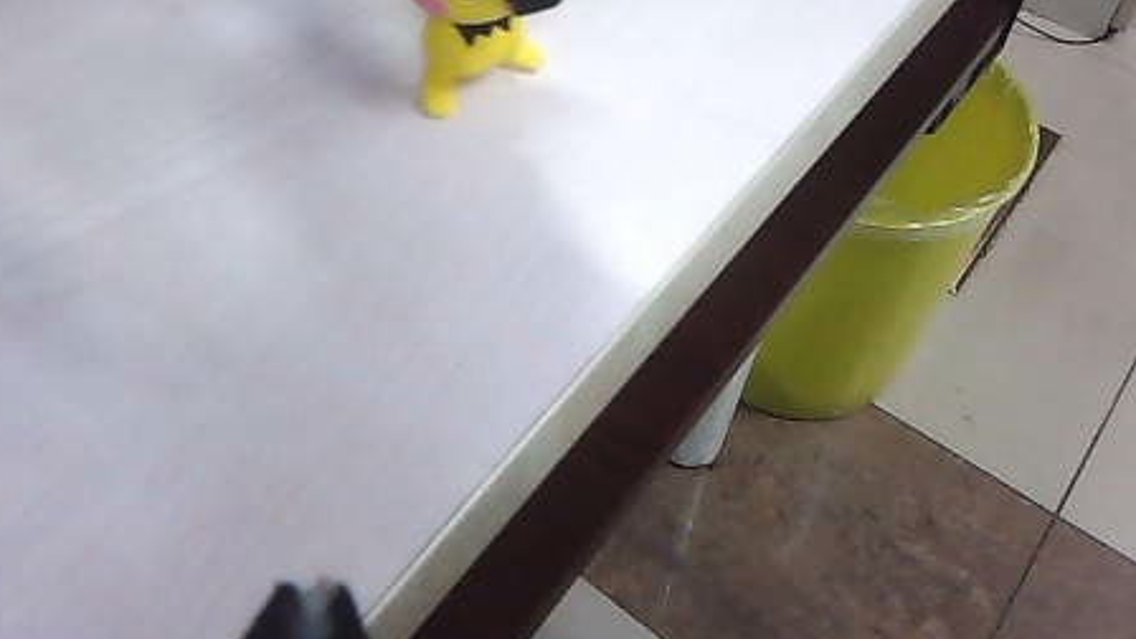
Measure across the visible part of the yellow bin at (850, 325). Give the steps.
Actual size ≈ 33.0 cm
Opposite edges: (782, 415), (1025, 97)
Size in the image = √((1025 − 782)² + (415 − 97)²) = 400 px
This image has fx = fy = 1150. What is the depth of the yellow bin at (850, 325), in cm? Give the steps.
Depth = focal length × actual size / size in the image = 1150 × 33.0 / 400 = 94.9 cm
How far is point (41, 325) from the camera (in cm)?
21.3
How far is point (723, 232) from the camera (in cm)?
23.0
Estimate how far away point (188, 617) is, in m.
0.176
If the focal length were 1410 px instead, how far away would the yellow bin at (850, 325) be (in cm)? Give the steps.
Depth = focal length × actual size / size in the image = 1410 × 33.0 / 400 = 116.3 cm
